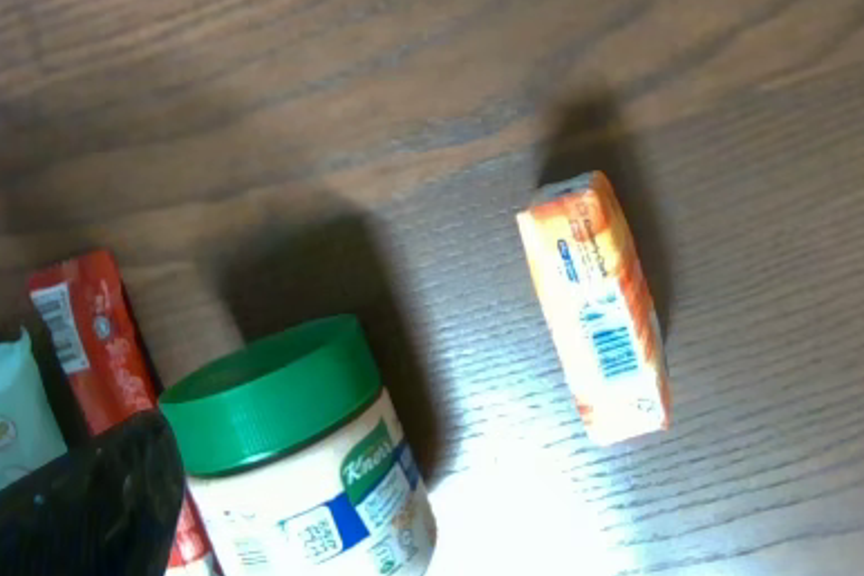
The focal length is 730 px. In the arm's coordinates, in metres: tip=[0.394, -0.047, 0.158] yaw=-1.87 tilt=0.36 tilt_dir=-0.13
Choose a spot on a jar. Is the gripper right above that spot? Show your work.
Jar: pixel (303, 478)
Where the gripper would land: (554, 287)
Gap right in the picture ≈ -0.072 m
Gap up in the picture ≈ -0.056 m
Picture right, in the arm's axes = (cos(yaw), sin(yaw)) = (cos(-1.87), sin(-1.87)) = (-0.295, -0.956)
Picture up, in the arm's axes = (-sin(yaw), cos(yaw)) = (0.956, -0.295)
Move = gap right × picture right + gap up × picture up = -0.072 × (-0.295, -0.956) + (-0.056) × (0.956, -0.295) = (-0.032, 0.085) m
New position = tip + move = (0.394, -0.047) + (-0.032, 0.085) = (0.362, 0.038) m
Length of the move = √((-0.032)² + 0.085²) = 0.091 m
Lined up (within 0.02 m)? 0.091 ≥ 0.02, so no
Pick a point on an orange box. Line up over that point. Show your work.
Orange box: pixel (583, 256)
Where the gripper would land: (554, 287)
Gap right in the picture ≈ 0.008 m
Gap up in the picture ≈ 0.009 m
Picture right, in the arm's axes = (cos(yaw), sin(yaw)) = (cos(-1.87), sin(-1.87)) = (-0.295, -0.956)
Picture up, in the arm's axes = (-sin(yaw), cos(yaw)) = (0.956, -0.295)
Move = gap right × picture right + gap up × picture up = 0.008 × (-0.295, -0.956) + 0.009 × (0.956, -0.295) = (0.006, -0.010) m
New position = tip + move = (0.394, -0.047) + (0.006, -0.010) = (0.400, -0.057) m
Length of the move = √(0.006² + (-0.010)²) = 0.012 m
Already lined up (within 0.02 m)? 0.012 < 0.02, so yes
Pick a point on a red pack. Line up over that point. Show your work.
Red pack: pixel (74, 290)
Where the gripper would land: (554, 287)
Gap right in the picture ≈ -0.179 m
Gap up in the picture ≈ -0.014 m
Picture right, in the arm's axes = (cos(yaw), sin(yaw)) = (cos(-1.87), sin(-1.87)) = (-0.295, -0.956)
Picture up, in the arm's axes = (-sin(yaw), cos(yaw)) = (0.956, -0.295)
Move = gap right × picture right + gap up × picture up = -0.179 × (-0.295, -0.956) + (-0.014) × (0.956, -0.295) = (0.039, 0.175) m
New position = tip + move = (0.394, -0.047) + (0.039, 0.175) = (0.433, 0.128) m
Length of the move = √(0.039² + 0.175²) = 0.179 m
Already lined up (within 0.02 m)? 0.179 ≥ 0.02, so no
